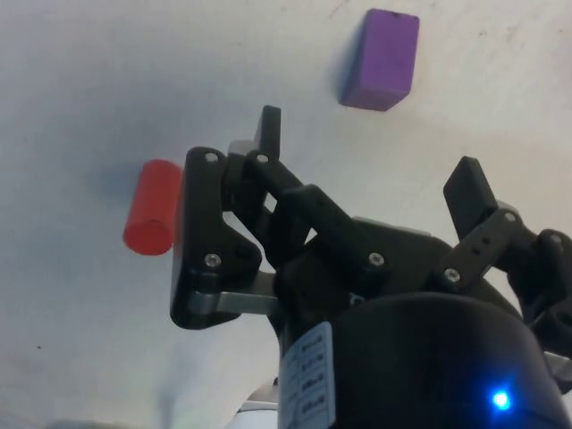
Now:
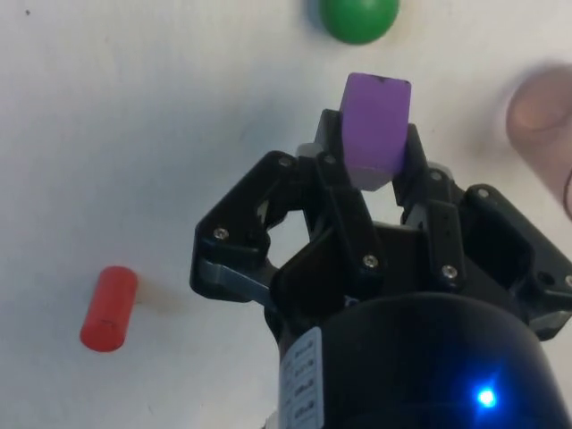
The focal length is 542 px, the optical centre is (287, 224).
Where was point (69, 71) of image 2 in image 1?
out of view
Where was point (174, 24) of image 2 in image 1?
out of view
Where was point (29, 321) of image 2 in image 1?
[52, 214]
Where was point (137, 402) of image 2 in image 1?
[163, 312]
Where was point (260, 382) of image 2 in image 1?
hidden
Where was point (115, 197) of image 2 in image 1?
[169, 75]
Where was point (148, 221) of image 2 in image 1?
[204, 109]
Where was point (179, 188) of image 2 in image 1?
[246, 70]
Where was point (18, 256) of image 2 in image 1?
[46, 138]
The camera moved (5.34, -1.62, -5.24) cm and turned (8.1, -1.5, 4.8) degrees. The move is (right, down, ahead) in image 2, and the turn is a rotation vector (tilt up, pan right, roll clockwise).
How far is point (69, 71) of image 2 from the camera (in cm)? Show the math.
In image 1: out of view, so can't triangulate
Depth by eye ≈ 32.2 cm
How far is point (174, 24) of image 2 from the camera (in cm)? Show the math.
In image 1: out of view, so can't triangulate
Depth by eye ≈ 31.0 cm
